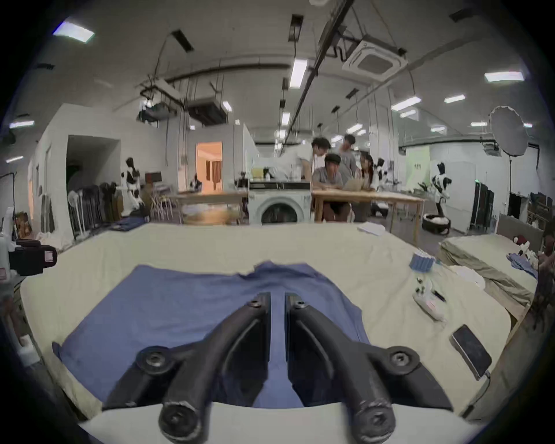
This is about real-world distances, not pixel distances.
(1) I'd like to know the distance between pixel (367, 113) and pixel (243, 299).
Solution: The straight-line distance between pixel (367, 113) and pixel (243, 299) is 7.94 metres.
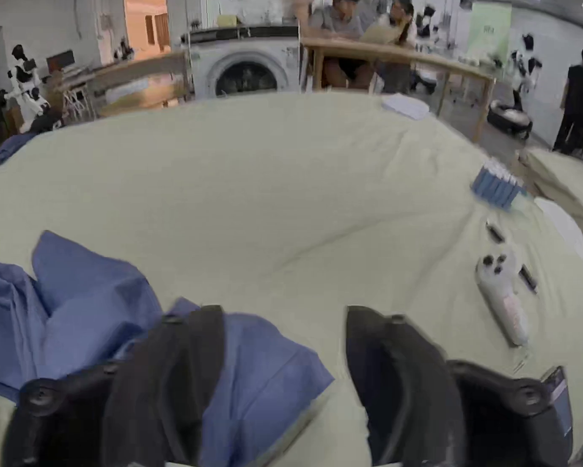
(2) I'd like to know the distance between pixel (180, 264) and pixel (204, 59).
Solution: The straight-line distance between pixel (180, 264) and pixel (204, 59) is 1.19 metres.
